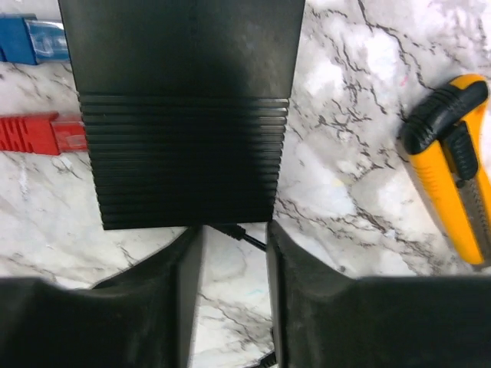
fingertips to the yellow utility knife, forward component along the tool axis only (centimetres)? 1.9
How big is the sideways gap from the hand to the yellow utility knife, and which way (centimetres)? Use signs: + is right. +9.0
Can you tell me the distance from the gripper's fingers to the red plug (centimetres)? 8.6
